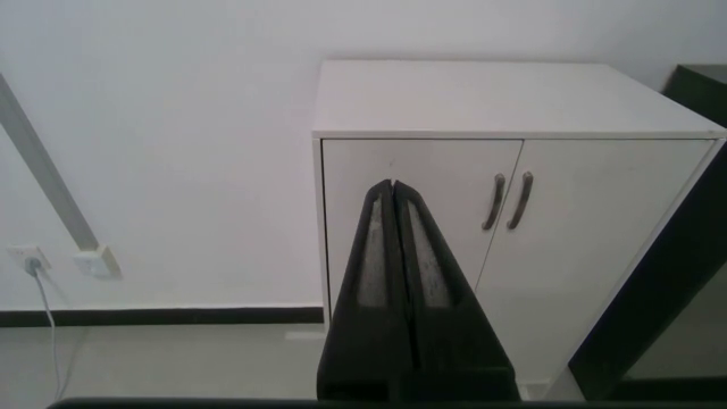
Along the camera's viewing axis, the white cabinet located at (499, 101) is 46.9 centimetres out.
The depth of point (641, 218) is 50.6 centimetres.
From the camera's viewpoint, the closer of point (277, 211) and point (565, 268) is point (565, 268).
